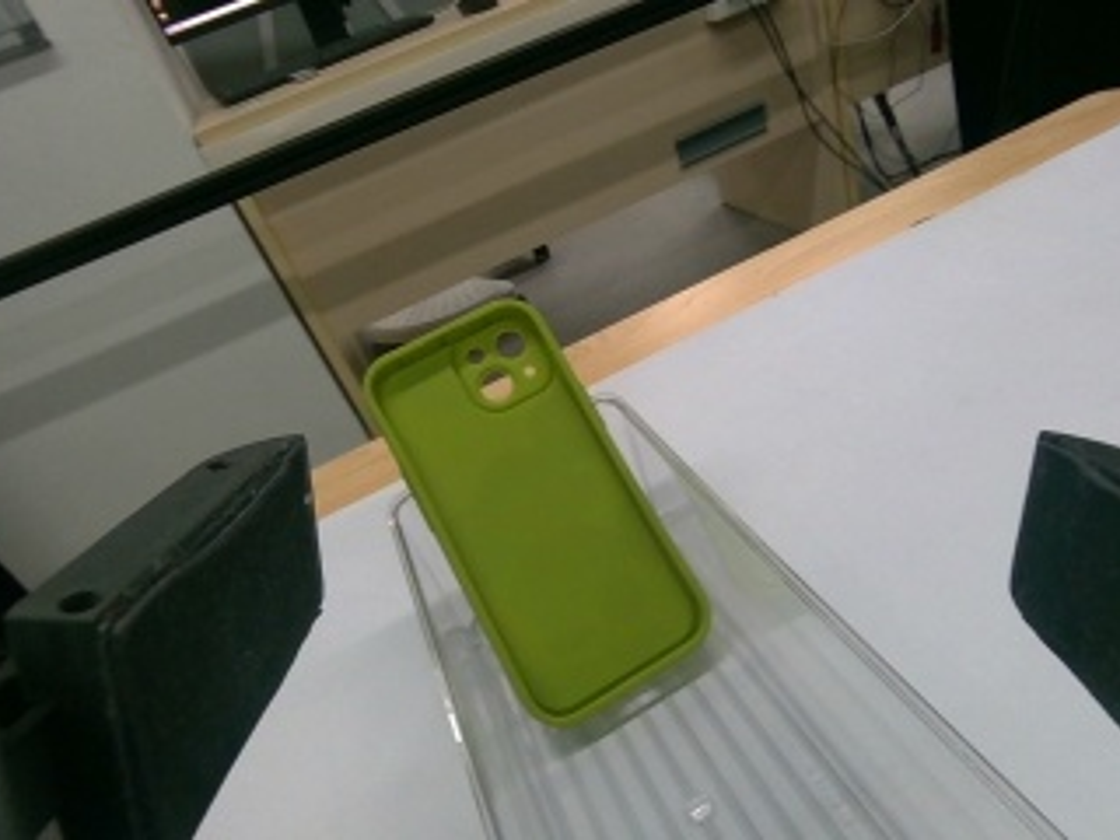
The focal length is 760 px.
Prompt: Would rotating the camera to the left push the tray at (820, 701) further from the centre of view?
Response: yes

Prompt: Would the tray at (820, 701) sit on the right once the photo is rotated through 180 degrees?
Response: no

